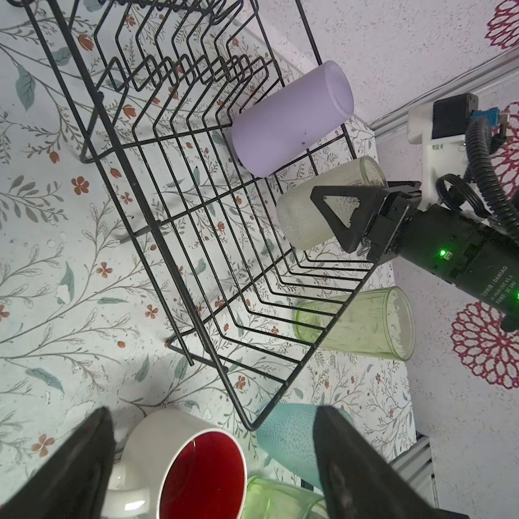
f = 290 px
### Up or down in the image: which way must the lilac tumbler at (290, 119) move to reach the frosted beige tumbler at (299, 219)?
Down

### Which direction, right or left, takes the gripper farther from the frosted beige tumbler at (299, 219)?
Left

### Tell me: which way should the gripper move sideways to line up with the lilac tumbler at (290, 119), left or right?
Right

